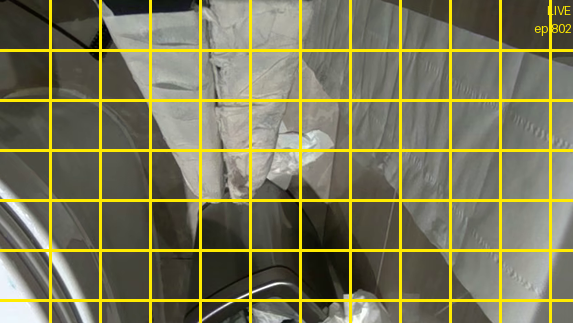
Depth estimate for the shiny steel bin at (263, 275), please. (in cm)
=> About 55.4 cm.
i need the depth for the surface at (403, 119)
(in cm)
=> It's about 27.7 cm away.
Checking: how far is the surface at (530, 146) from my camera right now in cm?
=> It's about 17.1 cm away.
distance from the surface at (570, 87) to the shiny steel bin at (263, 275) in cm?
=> The distance is about 45.1 cm.
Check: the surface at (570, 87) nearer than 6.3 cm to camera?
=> Nope
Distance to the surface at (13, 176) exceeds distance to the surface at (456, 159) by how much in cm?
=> My estimate is 11.8 cm.
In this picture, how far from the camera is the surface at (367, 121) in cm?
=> About 33.5 cm.
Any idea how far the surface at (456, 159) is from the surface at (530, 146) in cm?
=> They're about 4.9 cm apart.
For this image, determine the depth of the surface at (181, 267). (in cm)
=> It's 87.9 cm away.
